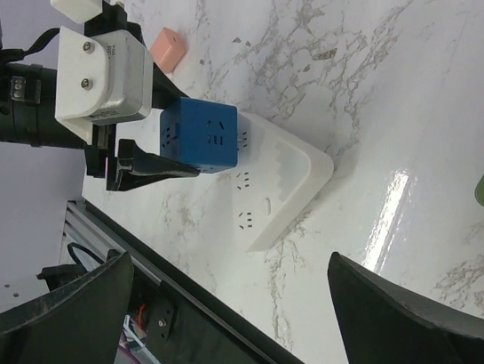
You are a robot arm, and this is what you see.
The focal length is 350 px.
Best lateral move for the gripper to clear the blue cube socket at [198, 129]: right.
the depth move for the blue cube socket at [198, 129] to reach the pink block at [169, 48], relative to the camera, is farther
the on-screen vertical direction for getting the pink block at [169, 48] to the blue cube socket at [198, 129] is down
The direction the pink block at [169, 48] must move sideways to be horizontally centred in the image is right.
